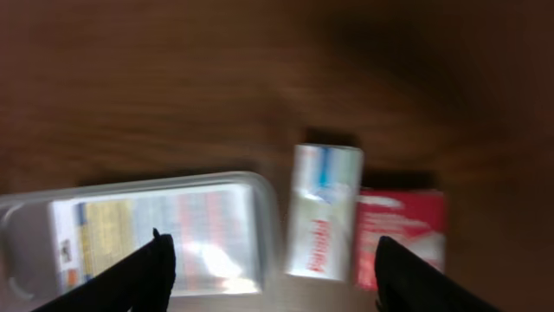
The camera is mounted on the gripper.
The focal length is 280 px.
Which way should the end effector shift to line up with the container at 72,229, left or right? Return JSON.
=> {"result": "left"}
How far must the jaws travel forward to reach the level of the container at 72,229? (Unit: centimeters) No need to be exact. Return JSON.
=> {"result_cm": 14}
